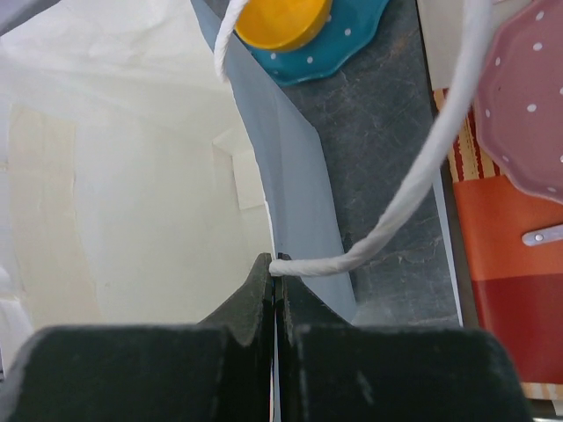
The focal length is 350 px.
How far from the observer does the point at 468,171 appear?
31.8 centimetres

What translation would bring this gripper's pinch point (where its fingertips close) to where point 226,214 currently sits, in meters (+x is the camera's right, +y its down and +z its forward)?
(-0.038, -0.018, 0.106)

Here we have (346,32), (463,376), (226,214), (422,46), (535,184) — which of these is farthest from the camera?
(346,32)

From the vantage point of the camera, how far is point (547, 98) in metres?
0.29

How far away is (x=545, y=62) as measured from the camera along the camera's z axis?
288 millimetres

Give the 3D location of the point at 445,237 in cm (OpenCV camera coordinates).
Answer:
(16.3, 2.6, 33.7)

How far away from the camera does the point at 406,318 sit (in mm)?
356

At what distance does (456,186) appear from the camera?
0.32 m

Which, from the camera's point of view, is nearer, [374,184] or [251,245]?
[251,245]

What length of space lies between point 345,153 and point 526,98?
0.554ft

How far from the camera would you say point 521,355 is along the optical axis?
303 millimetres

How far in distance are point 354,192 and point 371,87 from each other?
113 mm

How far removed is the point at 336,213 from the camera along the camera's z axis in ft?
1.27

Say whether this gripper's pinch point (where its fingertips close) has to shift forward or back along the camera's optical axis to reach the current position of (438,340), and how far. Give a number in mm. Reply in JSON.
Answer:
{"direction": "back", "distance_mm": 116}

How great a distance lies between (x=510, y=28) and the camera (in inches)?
11.56

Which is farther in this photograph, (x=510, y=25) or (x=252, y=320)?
(x=510, y=25)

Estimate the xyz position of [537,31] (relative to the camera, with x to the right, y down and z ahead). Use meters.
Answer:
(0.219, -0.154, 0.290)

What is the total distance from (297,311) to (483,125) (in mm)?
304

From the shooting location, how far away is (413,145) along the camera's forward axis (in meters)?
0.35

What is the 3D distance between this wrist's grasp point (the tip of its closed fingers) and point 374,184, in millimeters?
247

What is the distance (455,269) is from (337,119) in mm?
199

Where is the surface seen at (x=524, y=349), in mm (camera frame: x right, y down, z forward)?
(217, 122, 302)

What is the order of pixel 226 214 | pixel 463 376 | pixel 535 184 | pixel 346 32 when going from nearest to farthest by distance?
pixel 463 376, pixel 226 214, pixel 535 184, pixel 346 32

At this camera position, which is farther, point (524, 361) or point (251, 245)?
point (524, 361)

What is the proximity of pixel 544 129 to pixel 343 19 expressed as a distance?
0.22m

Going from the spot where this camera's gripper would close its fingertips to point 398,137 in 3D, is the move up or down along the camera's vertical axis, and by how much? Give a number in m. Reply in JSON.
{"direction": "up", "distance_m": 0.098}

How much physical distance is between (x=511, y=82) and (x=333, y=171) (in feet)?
0.60
